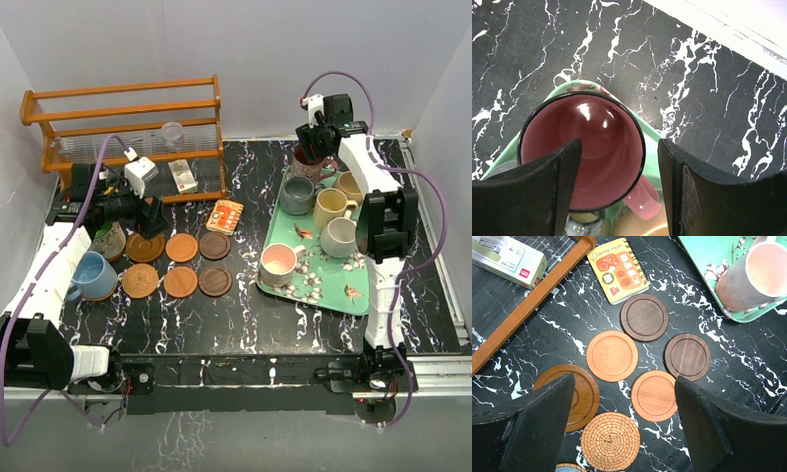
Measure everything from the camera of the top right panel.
* **the maroon cup at (595,123) left-right relation to gripper:** left
* **depth reading for the maroon cup at (595,123) (inches):** 8
